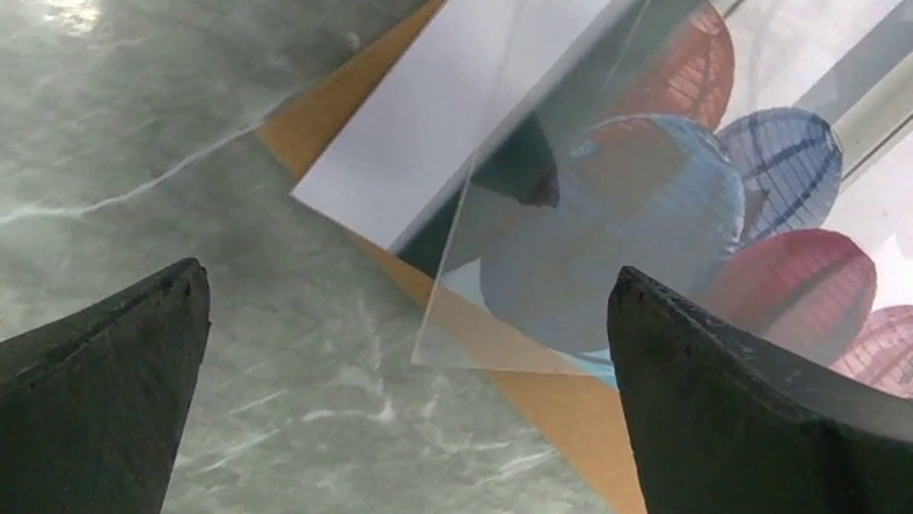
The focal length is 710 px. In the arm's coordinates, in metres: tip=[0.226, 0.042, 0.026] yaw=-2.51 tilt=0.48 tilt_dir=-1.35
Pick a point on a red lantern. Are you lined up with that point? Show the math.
Red lantern: pixel (897, 353)
Where the gripper would land: (395, 235)
Offset right in the picture ≈ 0.154 m
Offset up in the picture ≈ -0.055 m
Picture right, in the arm's axes = (cos(yaw), sin(yaw)) = (cos(-2.51), sin(-2.51)) = (-0.807, -0.590)
Picture up, in the arm's axes = (-sin(yaw), cos(yaw)) = (0.590, -0.807)
Move = offset right * picture right + offset up * picture up = 0.154 * (-0.807, -0.590) + (-0.055) * (0.590, -0.807) = (-0.157, -0.046) m
New position = tip + move = (0.226, 0.042) + (-0.157, -0.046) = (0.069, -0.004) m
Length of the move = sqrt((-0.157)^2 + (-0.046)^2) = 0.164 m
Lined up (within 0.02 m)? 0.164 >= 0.02, so no
